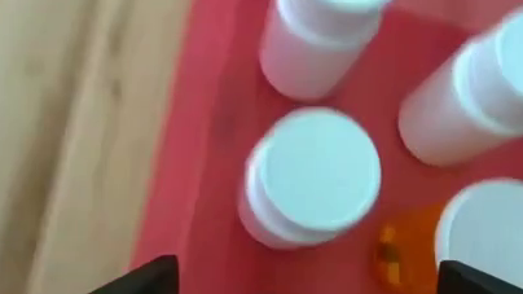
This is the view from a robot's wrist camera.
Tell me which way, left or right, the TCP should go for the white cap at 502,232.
Right, no doubt.
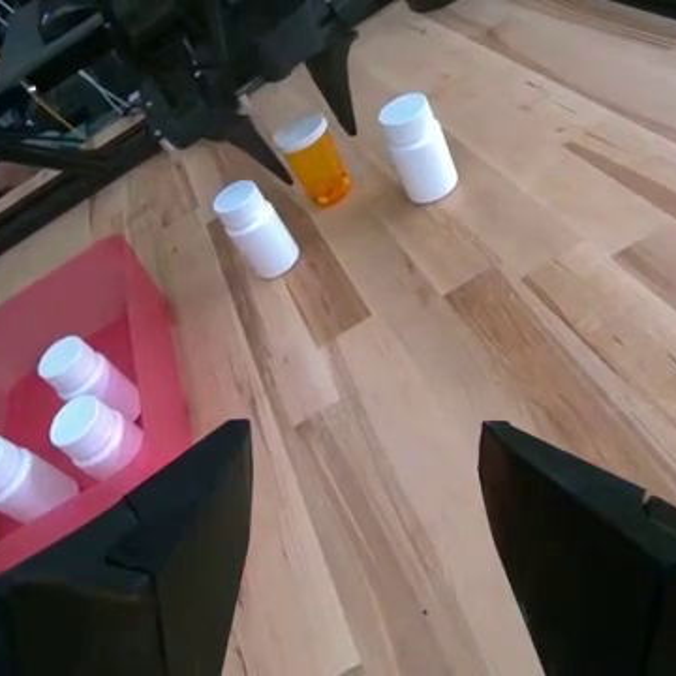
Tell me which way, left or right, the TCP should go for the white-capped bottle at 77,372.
Left, no doubt.
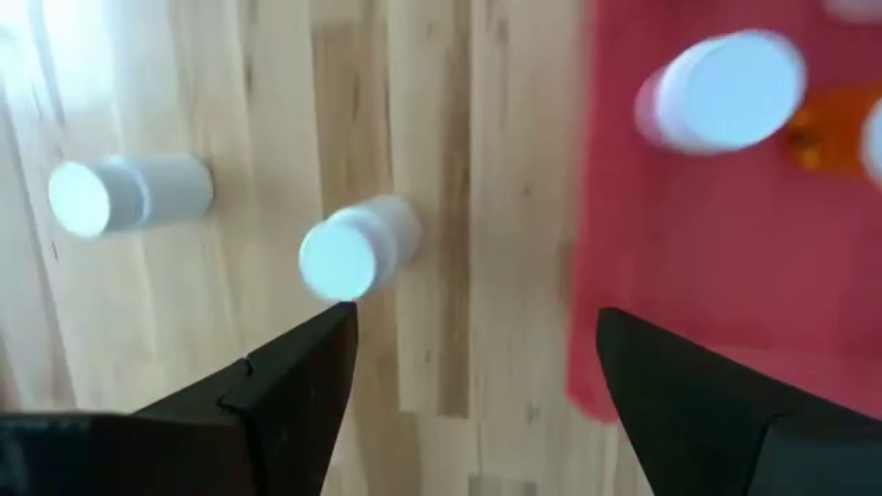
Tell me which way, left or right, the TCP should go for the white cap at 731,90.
Right, no doubt.
